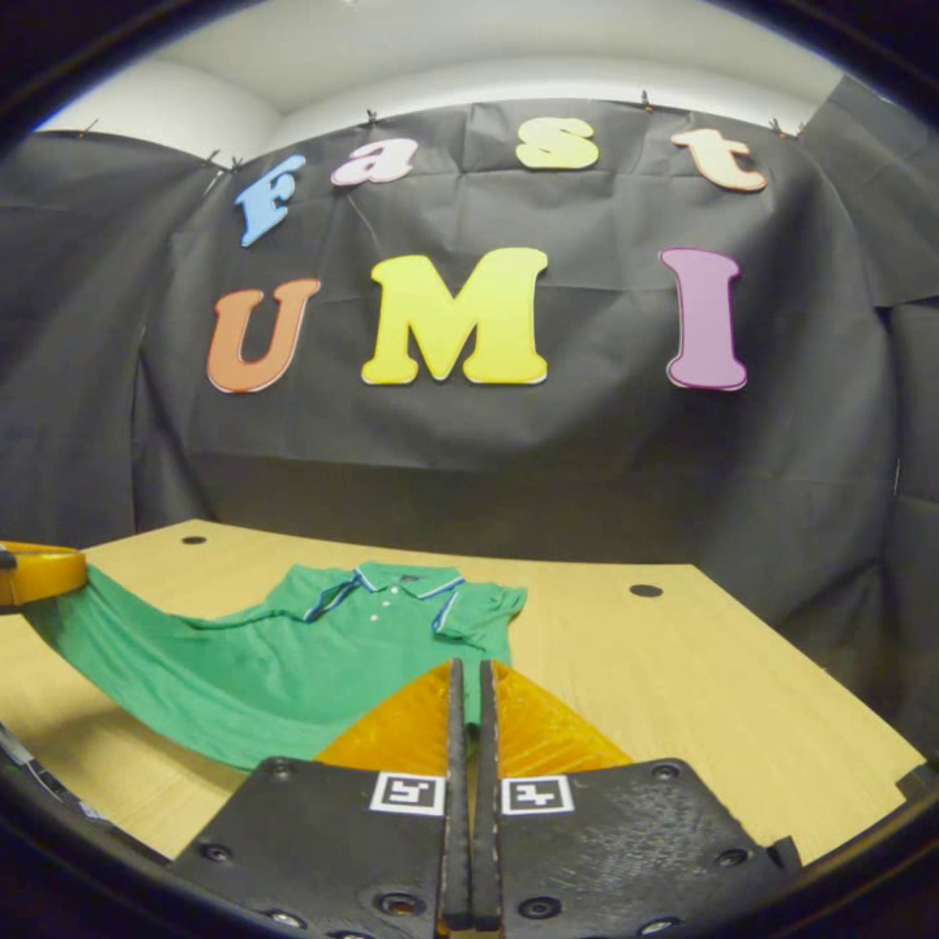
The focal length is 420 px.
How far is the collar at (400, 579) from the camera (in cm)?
63.8
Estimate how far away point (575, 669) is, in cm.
39.7
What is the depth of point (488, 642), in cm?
43.5
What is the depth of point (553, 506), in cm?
73.6
